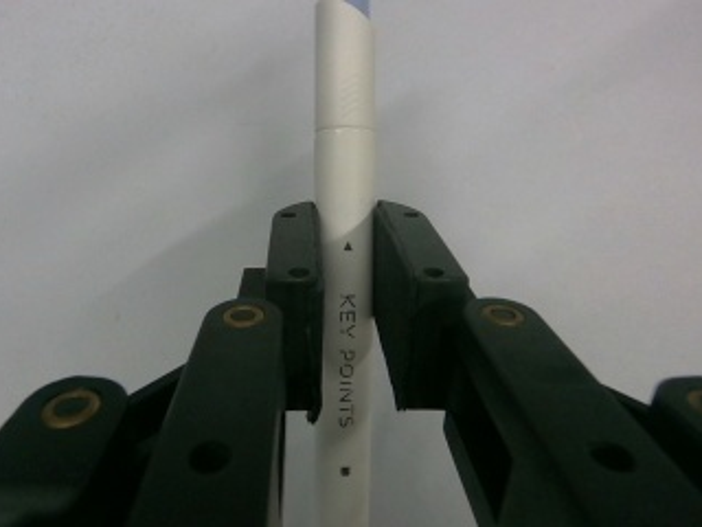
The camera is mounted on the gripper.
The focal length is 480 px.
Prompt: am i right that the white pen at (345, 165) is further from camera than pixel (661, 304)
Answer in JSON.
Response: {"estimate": false}

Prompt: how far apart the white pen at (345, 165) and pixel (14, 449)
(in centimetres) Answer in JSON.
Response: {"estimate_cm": 7.0}

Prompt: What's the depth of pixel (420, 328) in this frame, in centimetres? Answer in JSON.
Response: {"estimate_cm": 8.0}

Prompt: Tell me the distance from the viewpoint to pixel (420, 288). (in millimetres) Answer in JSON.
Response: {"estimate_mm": 78}

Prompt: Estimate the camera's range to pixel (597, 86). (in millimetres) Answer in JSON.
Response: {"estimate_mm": 150}

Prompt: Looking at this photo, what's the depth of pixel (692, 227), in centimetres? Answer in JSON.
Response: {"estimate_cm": 15.0}

